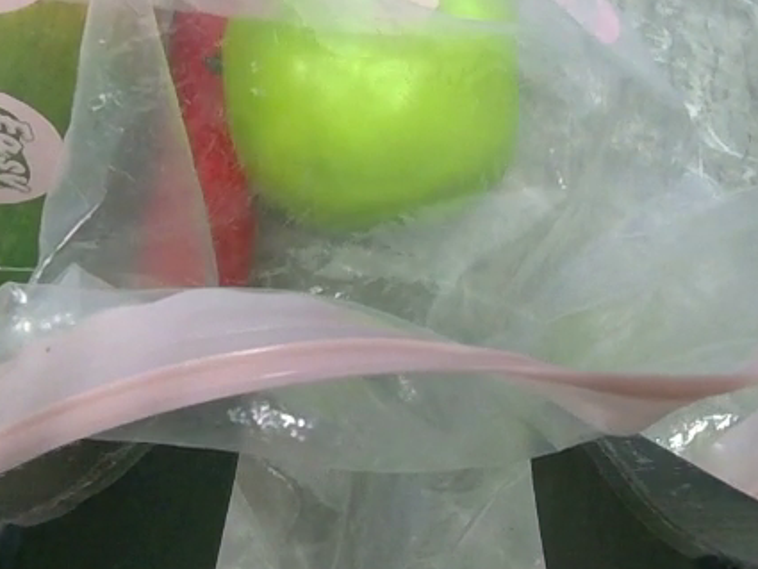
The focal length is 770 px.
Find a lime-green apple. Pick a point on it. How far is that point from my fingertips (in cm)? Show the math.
Where the fingertips would meet: at (385, 380), depth ≈ 14.9 cm
Lime-green apple: at (370, 107), depth ≈ 15.9 cm
Forward = object depth - fingertip depth = 15.9 - 14.9 = 1.0 cm
Right of the fingertips ≈ -0.4 cm
Down from the fingertips ≈ -5.5 cm
Distance = √(forward² + right² + down²) = √(1.0² + (-0.4)² + (-5.5)²) = 5.6 cm
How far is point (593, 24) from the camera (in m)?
0.28
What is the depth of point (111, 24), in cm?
13.3
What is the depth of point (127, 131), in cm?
13.7
